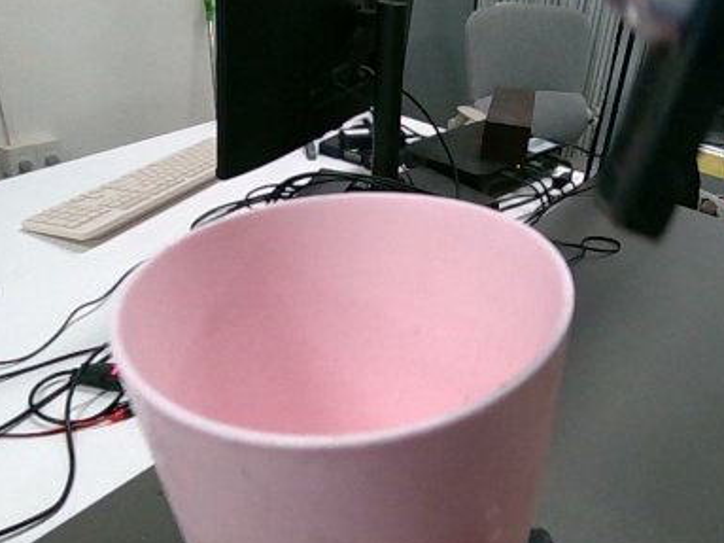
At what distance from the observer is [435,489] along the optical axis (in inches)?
3.56

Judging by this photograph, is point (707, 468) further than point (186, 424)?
Yes

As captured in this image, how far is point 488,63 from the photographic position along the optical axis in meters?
2.224

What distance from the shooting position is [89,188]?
48.25 inches

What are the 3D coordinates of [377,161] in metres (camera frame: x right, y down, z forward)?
(0.024, -0.159, 1.089)

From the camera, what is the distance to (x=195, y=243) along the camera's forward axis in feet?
0.443

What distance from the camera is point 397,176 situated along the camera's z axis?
110.5 centimetres

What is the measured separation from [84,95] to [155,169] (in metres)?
1.345

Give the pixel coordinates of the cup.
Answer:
(348,426)

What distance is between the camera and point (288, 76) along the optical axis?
3.092ft

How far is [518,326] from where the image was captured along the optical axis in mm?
128

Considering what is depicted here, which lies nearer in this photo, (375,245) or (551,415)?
(551,415)

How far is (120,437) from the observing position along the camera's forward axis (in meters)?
0.728

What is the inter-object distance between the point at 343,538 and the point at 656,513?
0.652m

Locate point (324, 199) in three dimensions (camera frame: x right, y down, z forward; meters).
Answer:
(-0.007, -0.014, 0.144)

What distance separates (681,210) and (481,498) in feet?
4.213

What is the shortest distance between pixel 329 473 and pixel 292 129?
3.069 ft

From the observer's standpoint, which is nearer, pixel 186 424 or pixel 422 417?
pixel 186 424
